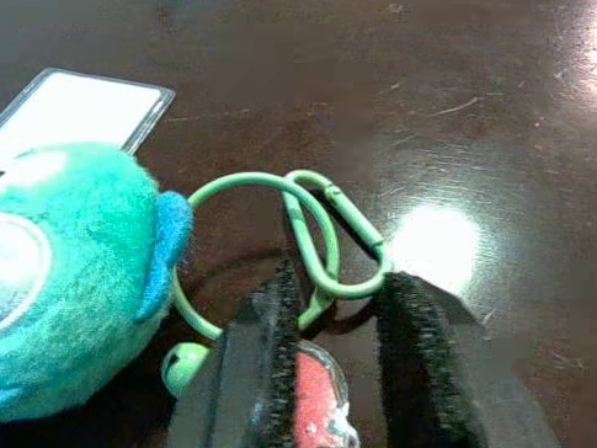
Point <95, 400> from point <344, 408>, distance (centimetres)? -> 5.5 cm.
Which is closer: point <344, 408>, point <176, 438>? -> Point <176, 438>.
Please tell me the depth of point <271, 348> as seen from the camera. Report lengths in centimetres. -> 7.9 cm.
Quick one: depth of point <95, 400> (centimetres)? -> 10.8 cm.
In this picture, how far from the camera is point <492, 379> (centimetres)? -> 7.6 cm.
What's the distance between point <511, 421> and point <271, 348> (centimetres)? -> 3.6 cm.
Can you tell how far point <60, 345> is from the camera (centimetres)? -> 8.7 cm.
